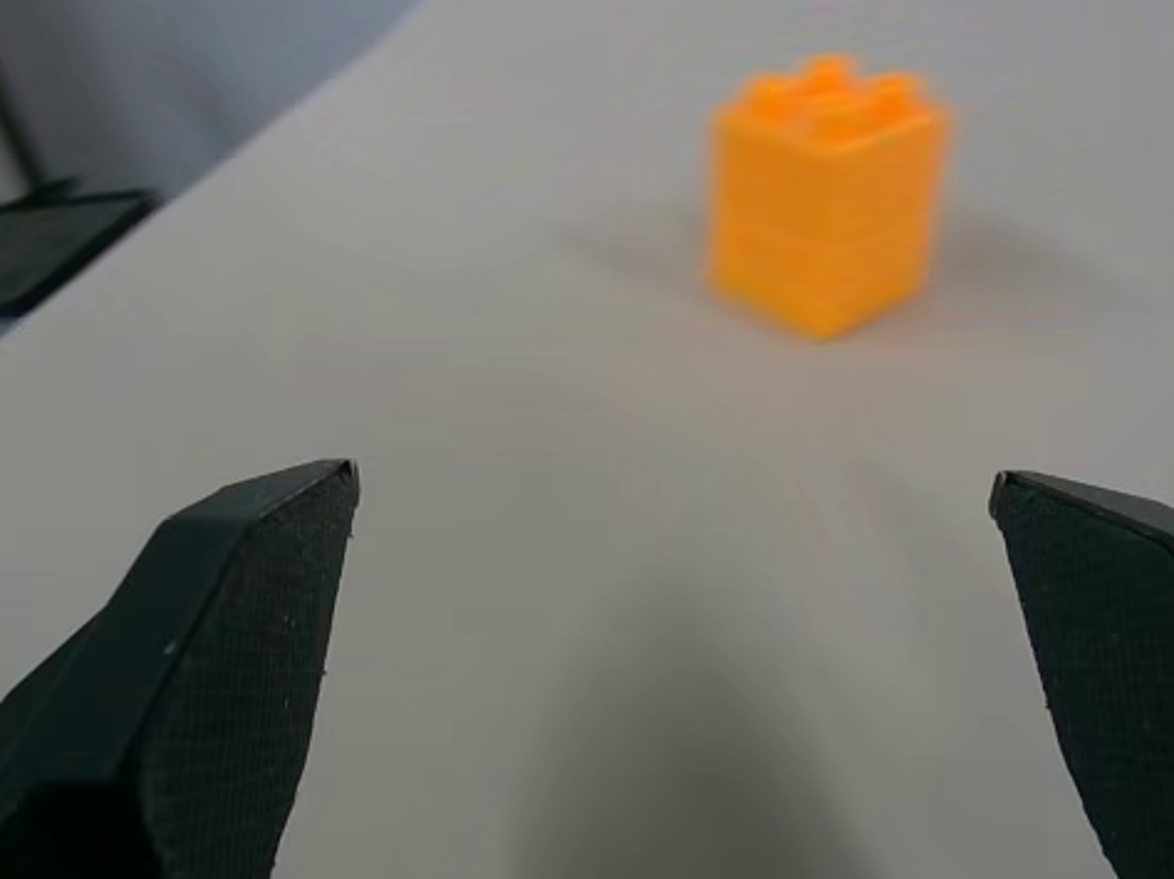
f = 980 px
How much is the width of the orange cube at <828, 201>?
Roughly 4.7 centimeters.
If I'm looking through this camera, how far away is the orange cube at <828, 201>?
Roughly 18.5 centimeters from the viewpoint.
